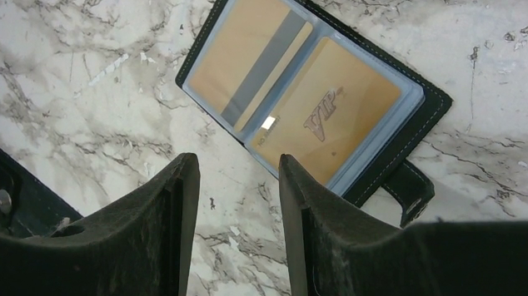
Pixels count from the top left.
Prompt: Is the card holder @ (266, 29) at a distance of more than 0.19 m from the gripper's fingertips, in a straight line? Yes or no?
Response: No.

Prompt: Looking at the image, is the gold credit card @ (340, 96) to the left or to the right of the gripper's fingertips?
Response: Right.

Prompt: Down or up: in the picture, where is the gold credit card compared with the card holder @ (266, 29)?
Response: Down.

